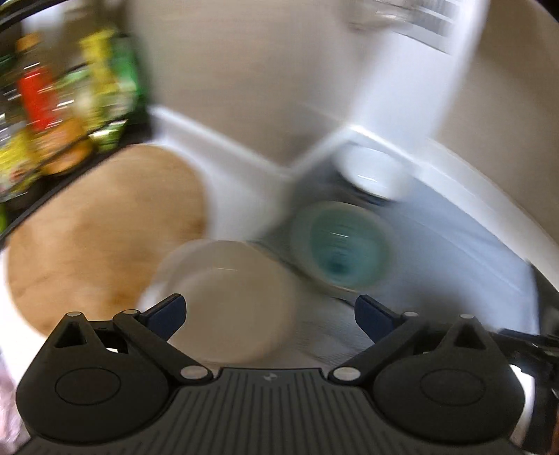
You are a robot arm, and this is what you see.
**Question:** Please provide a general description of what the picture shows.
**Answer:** The picture shows a blurred view past a black gripper of pale and greenish bowls, a white cup-like object and a round wooden board, with colourful packets at the upper left.

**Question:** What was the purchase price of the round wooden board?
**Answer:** The photo cannot show its price.

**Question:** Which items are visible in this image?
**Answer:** Round wooden board, bowls, cup, grey surface, colourful packets, black gripper

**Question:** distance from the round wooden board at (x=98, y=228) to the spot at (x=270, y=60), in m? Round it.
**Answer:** 0.29

